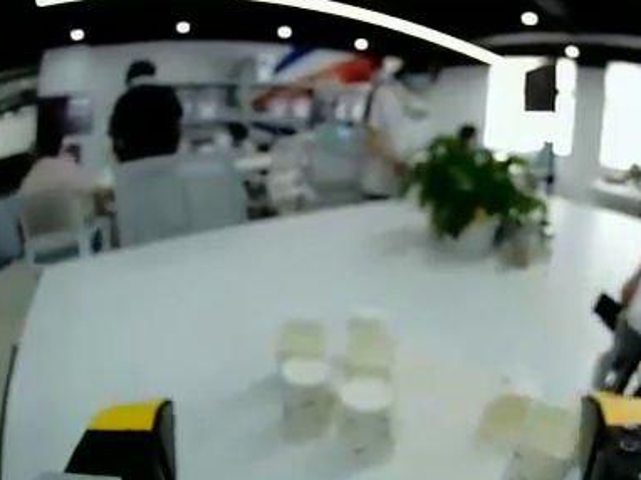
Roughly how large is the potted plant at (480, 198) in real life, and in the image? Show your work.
Real size ≈ 30.7 cm
Edges: (450, 137), (500, 238)
Apparent size = √((500 - 450)² + (238 - 137)²) = 113 px
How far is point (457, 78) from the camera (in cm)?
613.7
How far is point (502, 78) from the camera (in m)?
5.380
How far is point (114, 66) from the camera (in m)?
3.377
